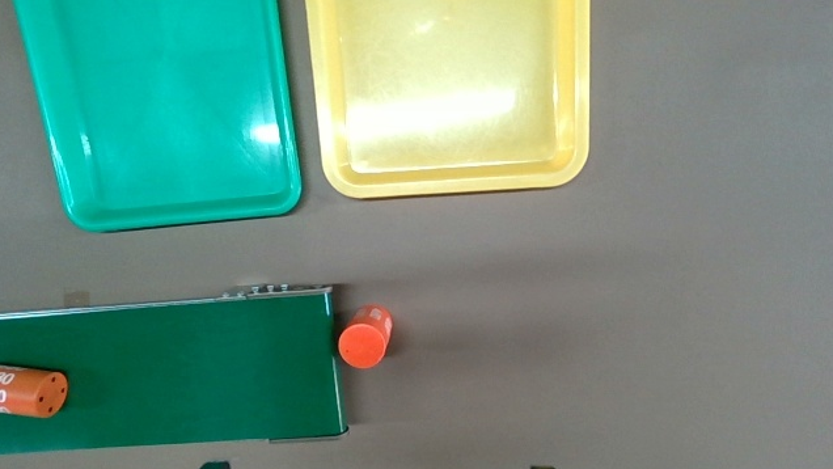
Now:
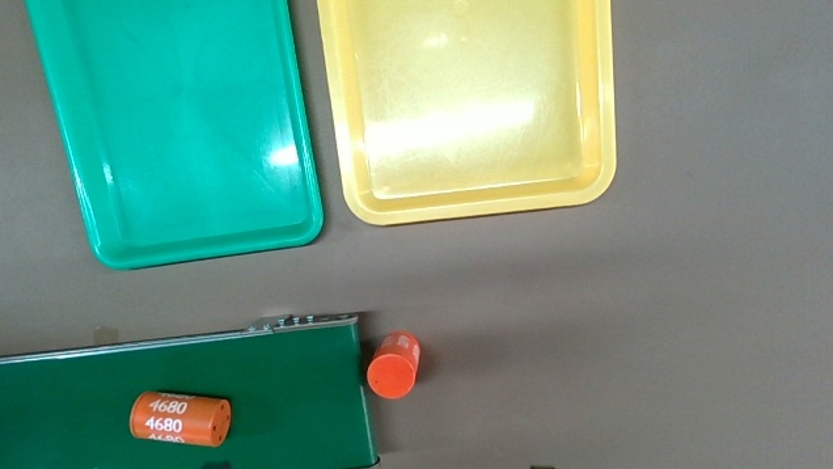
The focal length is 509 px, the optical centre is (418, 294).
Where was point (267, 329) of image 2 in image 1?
[241, 296]
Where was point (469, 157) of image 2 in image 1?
[447, 136]
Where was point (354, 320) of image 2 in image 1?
[328, 290]
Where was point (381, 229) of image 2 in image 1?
[359, 203]
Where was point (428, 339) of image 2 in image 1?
[400, 313]
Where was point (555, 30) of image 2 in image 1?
[536, 15]
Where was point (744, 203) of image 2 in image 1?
[708, 194]
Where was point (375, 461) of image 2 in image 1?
[343, 430]
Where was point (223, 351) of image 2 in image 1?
[196, 316]
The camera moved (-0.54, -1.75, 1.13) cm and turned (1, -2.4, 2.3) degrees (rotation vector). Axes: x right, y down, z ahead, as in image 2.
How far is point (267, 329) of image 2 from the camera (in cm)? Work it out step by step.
Same point in image 1: (241, 296)
Lens distortion: small
Corrected for the turn = (241, 296) rotated by (-1, 2.4, -2.3) degrees = (265, 311)
Shift in y = 311 - 329 = -18 px
Pixels from centre = 311 - 294 = 17 px
Depth = (focal length * move down - pixels from centre * move ahead) / shift = (509 * (-1.75) - 17 * 1.13) / (-18) = (-890.75 - 19.21) / (-18) = -909.96 / (-18) = 50.6 cm
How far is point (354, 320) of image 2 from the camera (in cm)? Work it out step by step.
Same point in image 1: (328, 290)
Lens distortion: small
Corrected for the turn = (328, 290) rotated by (-1, 2.4, -2.3) degrees = (350, 302)
Shift in y = 302 - 320 = -18 px
Pixels from centre = 302 - 294 = 8 px
Depth = (focal length * move down - pixels from centre * move ahead) / shift = (509 * (-1.75) - 8 * 1.13) / (-18) = (-890.75 - 9.04) / (-18) = -899.79 / (-18) = 50.0 cm
